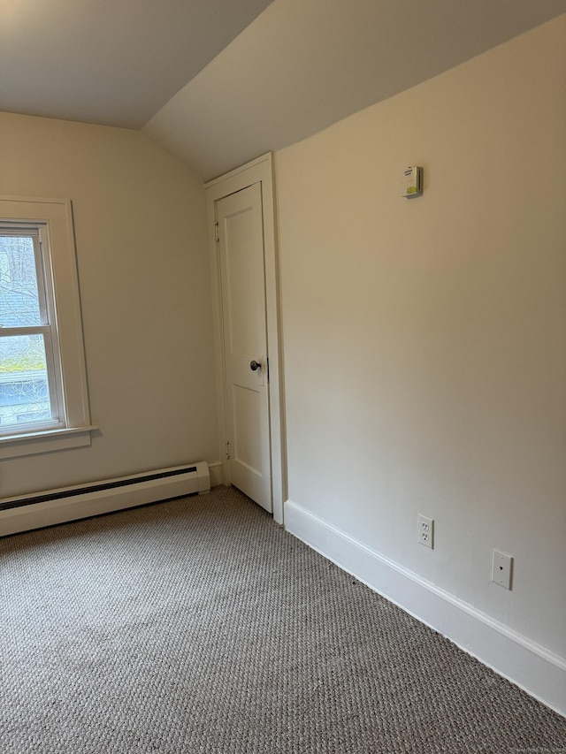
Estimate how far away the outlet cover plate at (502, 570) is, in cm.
172.9
